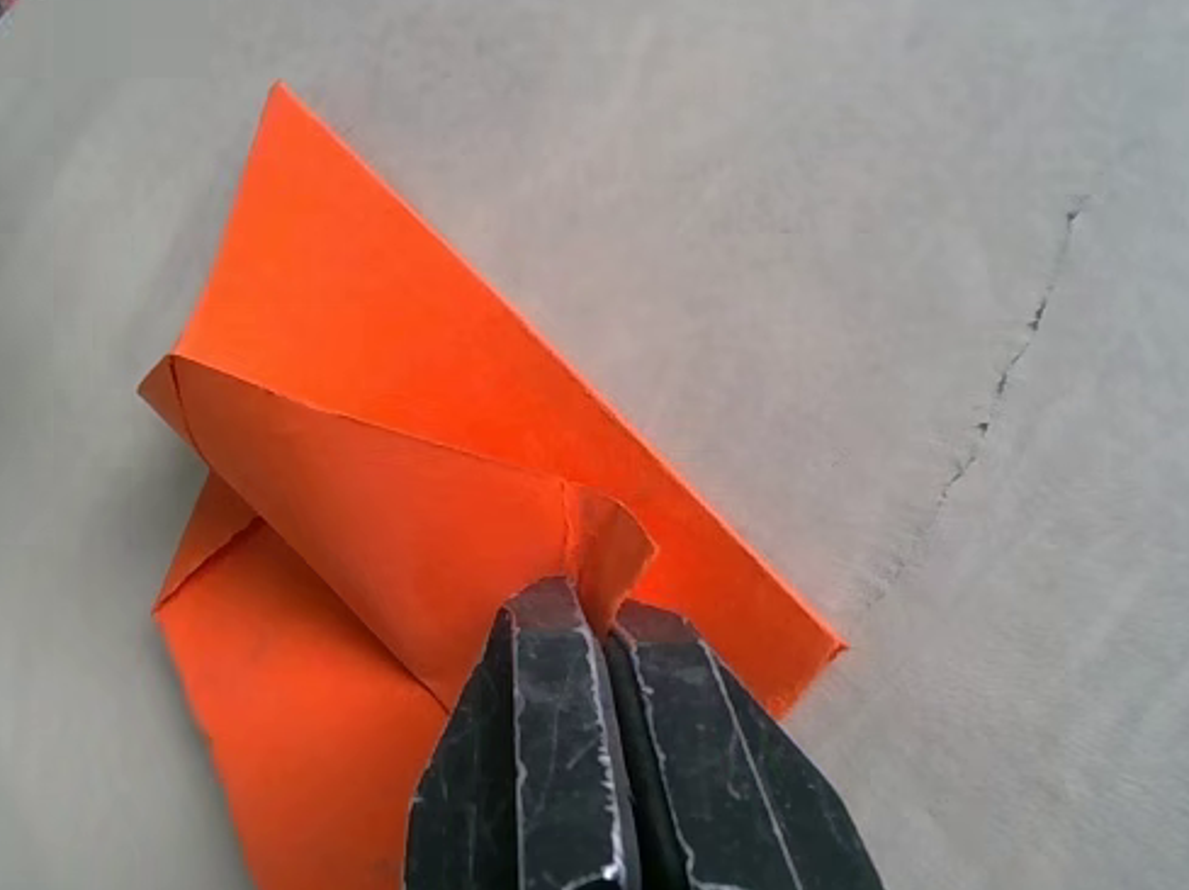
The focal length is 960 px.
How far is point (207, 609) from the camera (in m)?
0.137
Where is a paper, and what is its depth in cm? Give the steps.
Position in the image: (414, 463)
Endpoints: (203, 726), (564, 365)
Apparent size = sqrt((564 - 203)^2 + (726 - 365)^2) = 511 px
Actual size: about 6.8 cm
Depth = focal length * actual size / apparent size = 960 * 6.8 / 511 = 12.8 cm
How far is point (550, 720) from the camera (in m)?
0.070
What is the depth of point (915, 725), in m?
0.084
